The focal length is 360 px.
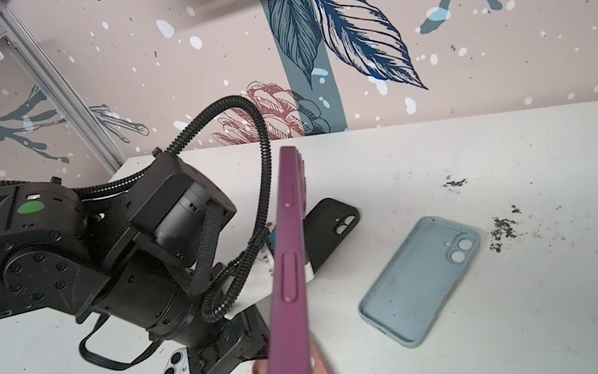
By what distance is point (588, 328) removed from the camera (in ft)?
1.035

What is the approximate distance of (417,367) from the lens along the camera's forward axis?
339 mm

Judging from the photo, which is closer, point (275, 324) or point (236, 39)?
point (275, 324)

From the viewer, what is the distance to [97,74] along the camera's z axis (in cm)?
78.4

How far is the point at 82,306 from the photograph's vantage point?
23.3 centimetres

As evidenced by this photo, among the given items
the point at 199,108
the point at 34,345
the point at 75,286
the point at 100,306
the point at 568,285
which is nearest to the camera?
the point at 75,286

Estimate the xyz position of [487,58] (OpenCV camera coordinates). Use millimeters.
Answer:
(265, -169, 528)

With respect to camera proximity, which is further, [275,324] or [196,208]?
[196,208]

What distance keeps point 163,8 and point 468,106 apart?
534 millimetres

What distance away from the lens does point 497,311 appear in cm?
35.1

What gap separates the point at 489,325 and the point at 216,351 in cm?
25.7

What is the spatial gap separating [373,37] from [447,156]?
0.200 metres

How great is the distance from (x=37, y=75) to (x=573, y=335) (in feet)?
3.304

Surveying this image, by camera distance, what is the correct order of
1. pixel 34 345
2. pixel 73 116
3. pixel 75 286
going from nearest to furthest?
pixel 75 286, pixel 34 345, pixel 73 116

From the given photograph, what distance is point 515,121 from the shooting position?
0.527 metres

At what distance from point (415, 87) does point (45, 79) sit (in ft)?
2.574

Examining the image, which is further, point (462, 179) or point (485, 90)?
point (485, 90)

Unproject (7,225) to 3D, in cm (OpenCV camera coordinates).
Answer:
(-17.4, 2.2, 20.8)

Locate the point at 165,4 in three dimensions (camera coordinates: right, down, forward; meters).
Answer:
(-0.233, -0.296, 0.634)

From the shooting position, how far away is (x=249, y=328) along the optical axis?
0.312 m

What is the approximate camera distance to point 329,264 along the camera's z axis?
0.461 meters

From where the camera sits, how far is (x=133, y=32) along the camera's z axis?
69.0cm

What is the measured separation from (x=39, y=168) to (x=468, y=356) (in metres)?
0.890
